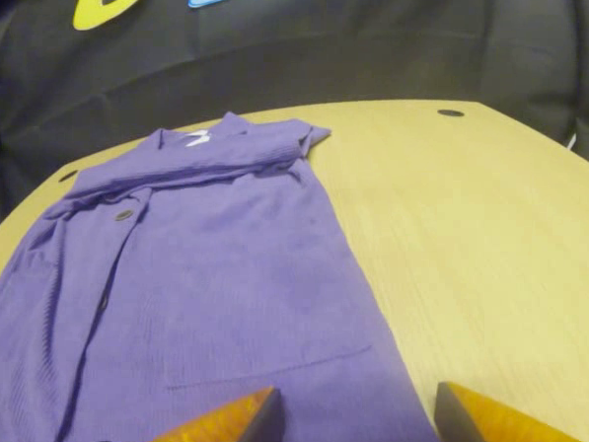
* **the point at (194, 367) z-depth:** 148mm.
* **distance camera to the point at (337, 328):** 158mm.
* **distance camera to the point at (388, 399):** 118mm.
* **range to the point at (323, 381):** 132mm.
